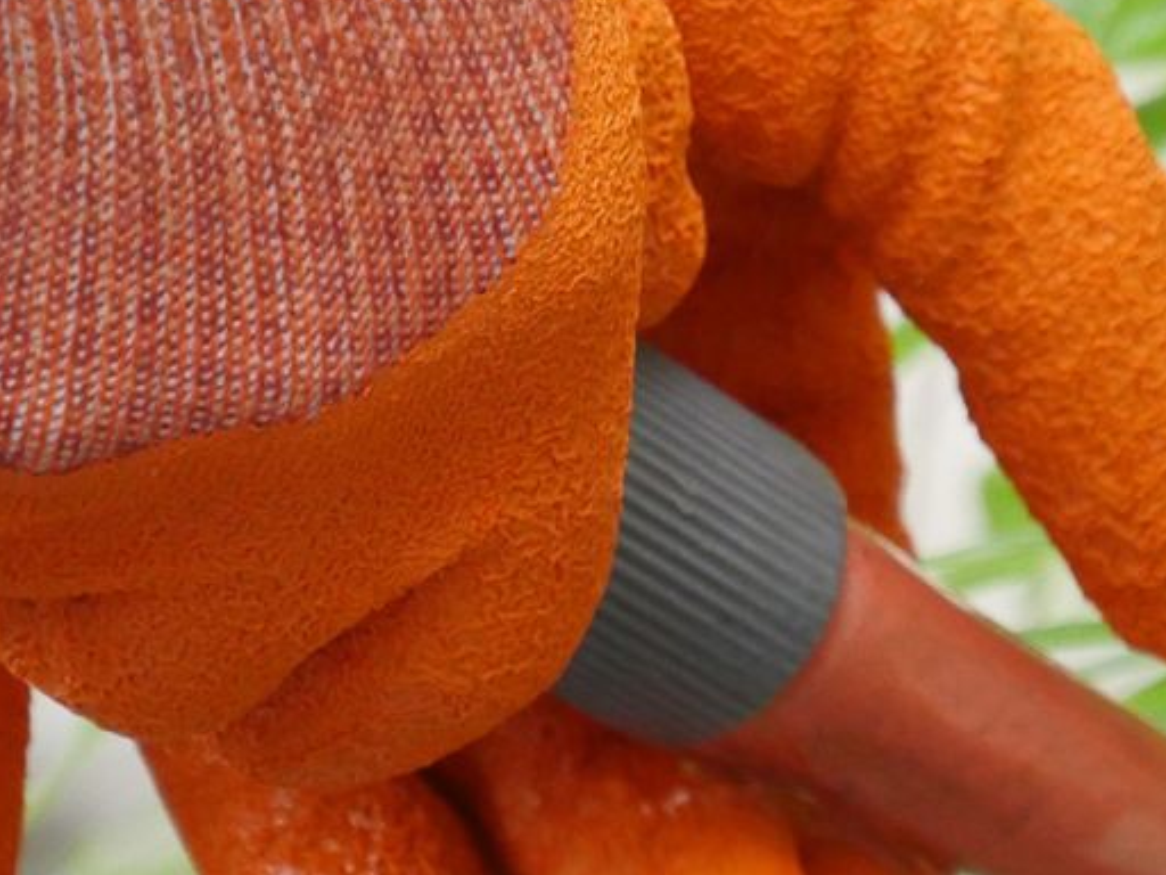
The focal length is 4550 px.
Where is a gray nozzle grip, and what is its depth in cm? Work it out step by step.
Location: (711, 566)
Edge pixels: (672, 743), (738, 404)
Apparent span = sqrt((738 - 672)^2 + (743 - 404)^2) = 345 px
Physical span: about 3.4 cm
Depth = focal length * physical span / apparent span = 4550 * 3.4 / 345 = 44.8 cm
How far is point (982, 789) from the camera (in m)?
0.46
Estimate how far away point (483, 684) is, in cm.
43.0
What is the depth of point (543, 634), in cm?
43.0
